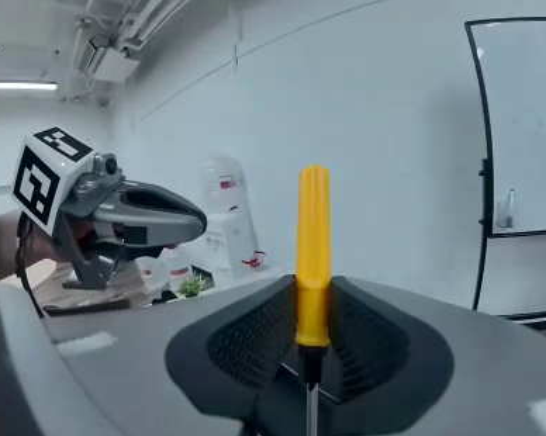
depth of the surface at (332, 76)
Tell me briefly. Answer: Roughly 1059 mm from the viewpoint.
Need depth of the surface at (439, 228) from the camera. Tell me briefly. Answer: Maybe 932 mm.
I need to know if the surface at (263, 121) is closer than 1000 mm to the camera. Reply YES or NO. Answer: NO
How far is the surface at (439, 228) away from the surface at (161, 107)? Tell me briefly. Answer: Somewhere around 3123 mm.
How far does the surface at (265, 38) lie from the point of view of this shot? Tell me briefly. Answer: It's about 1271 mm away.
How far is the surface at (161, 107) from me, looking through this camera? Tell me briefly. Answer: Its depth is about 2405 mm.
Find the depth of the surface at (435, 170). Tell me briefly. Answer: The depth is 865 mm.
